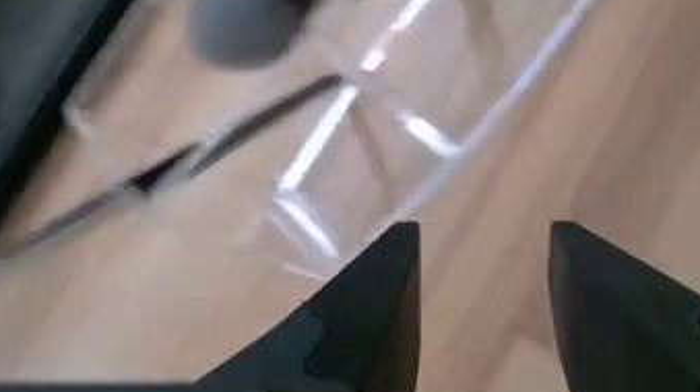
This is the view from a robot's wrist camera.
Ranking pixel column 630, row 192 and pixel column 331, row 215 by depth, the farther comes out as pixel column 331, row 215.
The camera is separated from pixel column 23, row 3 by 238.0 cm.
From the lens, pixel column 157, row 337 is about 25.3 cm away.
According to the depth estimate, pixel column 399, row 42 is 23.7 cm from the camera.
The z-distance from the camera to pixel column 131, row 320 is 26.3 cm.
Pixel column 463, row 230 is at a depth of 19.8 cm.
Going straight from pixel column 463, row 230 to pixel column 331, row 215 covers 4.9 cm.
